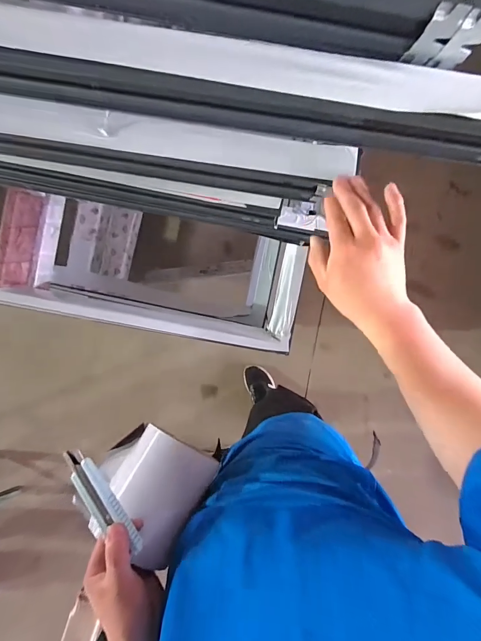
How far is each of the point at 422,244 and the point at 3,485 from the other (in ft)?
7.843

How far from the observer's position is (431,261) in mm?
1613

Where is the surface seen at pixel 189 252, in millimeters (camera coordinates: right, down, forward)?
(-237, -313, 1539)

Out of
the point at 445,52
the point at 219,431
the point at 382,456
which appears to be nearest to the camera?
the point at 445,52

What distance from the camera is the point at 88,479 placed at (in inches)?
15.18

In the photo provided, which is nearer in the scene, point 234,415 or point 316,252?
point 316,252

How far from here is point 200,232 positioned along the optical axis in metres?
1.485

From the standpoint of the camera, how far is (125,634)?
1.131 ft

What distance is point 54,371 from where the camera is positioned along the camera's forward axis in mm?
1513

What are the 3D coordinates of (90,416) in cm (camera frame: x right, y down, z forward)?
(-70.6, 45.0, 157.1)

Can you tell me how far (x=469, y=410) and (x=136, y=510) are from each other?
1.355ft

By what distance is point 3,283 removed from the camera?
886 mm

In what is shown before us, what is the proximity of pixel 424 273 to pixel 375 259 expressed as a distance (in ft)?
4.924

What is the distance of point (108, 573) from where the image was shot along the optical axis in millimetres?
358

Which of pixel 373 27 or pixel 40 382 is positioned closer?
pixel 373 27

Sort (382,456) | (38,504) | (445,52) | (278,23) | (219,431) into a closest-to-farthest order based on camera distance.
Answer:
(445,52) < (278,23) < (382,456) < (219,431) < (38,504)

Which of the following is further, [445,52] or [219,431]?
[219,431]

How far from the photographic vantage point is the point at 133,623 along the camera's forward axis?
350 mm

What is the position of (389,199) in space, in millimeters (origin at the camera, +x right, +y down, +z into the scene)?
(162, -132, 364)

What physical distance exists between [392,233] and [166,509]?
44.1 cm

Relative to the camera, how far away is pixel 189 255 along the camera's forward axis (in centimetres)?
154.1

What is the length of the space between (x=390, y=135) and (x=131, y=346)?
55.81 inches

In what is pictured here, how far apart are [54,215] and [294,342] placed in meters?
1.062
